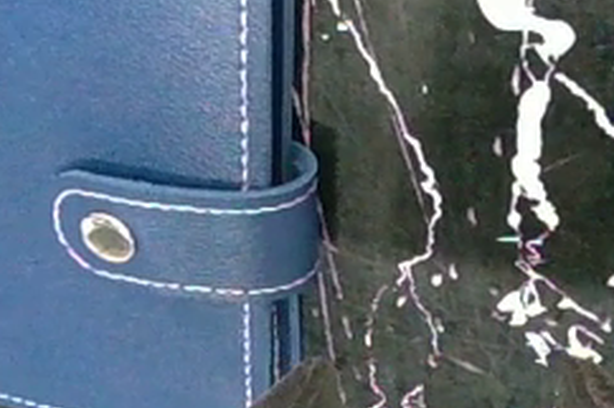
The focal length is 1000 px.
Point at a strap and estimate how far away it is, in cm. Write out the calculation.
Position in the image: (237, 244)
Edge pixels: (61, 247), (318, 217)
Size in pixels = √((318 − 61)² + (247 − 217)²) = 259 px
Physical size ≈ 4.4 cm
Depth = focal length × physical size ÷ size in pixels = 1000 × 4.4 ÷ 259 = 17.0 cm
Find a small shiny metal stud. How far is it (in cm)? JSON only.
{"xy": [107, 236], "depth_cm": 16.4}
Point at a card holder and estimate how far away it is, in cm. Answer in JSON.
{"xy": [74, 26], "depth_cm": 14.9}
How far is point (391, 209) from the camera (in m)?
0.174
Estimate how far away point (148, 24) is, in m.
0.145
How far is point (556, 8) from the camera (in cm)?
14.8
